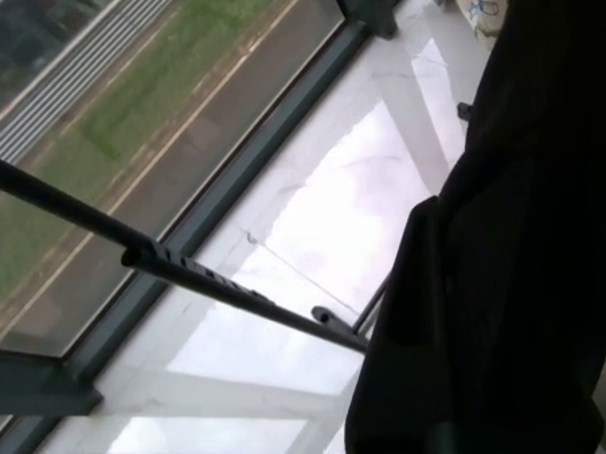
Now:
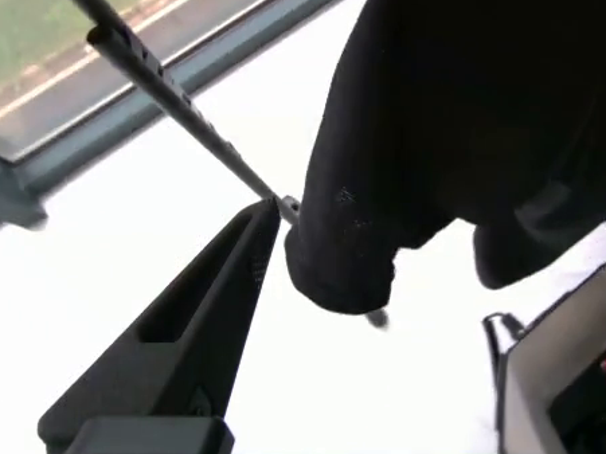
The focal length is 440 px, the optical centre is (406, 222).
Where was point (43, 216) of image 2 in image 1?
[100, 399]
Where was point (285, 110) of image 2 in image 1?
[290, 228]
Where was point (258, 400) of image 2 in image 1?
out of view
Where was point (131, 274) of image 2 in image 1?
[194, 429]
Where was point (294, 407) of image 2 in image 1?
out of view
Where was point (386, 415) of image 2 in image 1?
out of view
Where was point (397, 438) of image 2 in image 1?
out of view
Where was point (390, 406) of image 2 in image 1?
out of view
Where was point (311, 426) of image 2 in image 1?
out of view
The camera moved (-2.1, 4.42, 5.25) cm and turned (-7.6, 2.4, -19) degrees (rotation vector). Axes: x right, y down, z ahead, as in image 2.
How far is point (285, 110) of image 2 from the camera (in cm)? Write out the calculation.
In image 1: (290, 228)
Lens distortion: small
Corrected for the turn = (290, 228) rotated by (7.6, -2.4, 19) degrees = (283, 128)
Disparity in y = 128 - 110 = 18 px
Pixels from centre = 128 - 222 = -94 px
Depth = (focal length · move down - pixels from centre · move ahead) / disparity = (440 · 4.42 - (-94) · 5.25) / 18 = (1944.8 - (-493.5)) / 18 = 2438.3 / 18 = 135.5 cm
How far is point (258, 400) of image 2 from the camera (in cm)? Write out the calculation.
In image 1: out of view, so can't triangulate
Depth ≈ 103.8 cm
